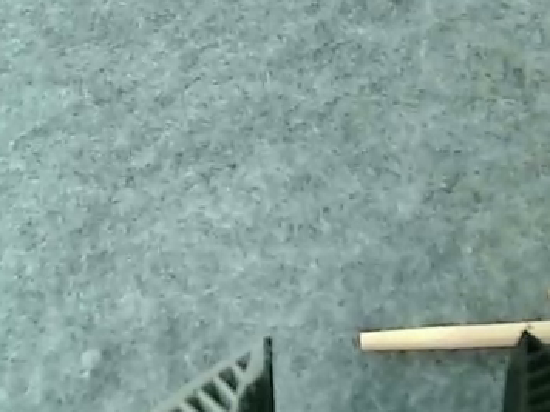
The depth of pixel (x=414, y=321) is 16 centimetres.
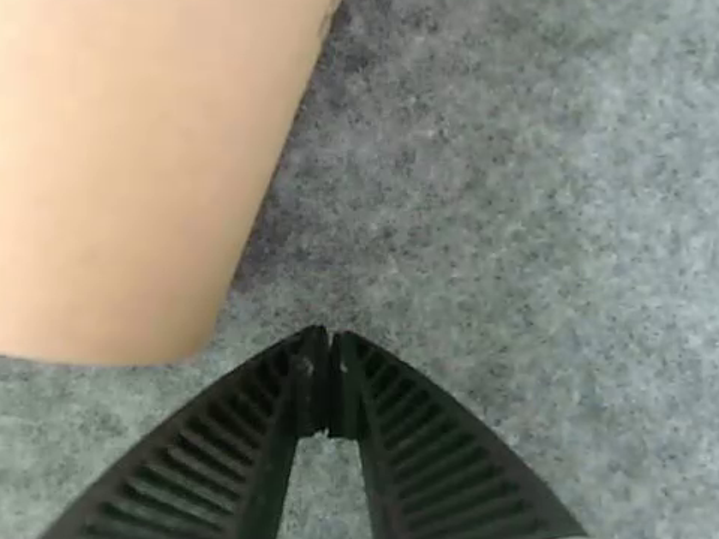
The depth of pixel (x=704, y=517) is 15 centimetres.
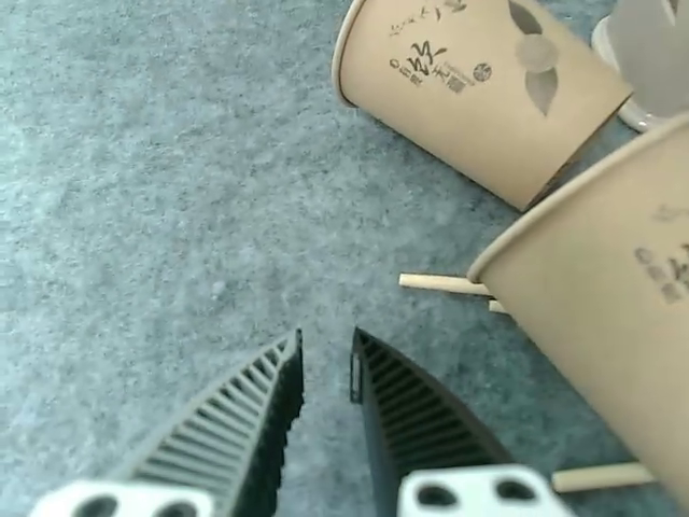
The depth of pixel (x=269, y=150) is 18 centimetres.
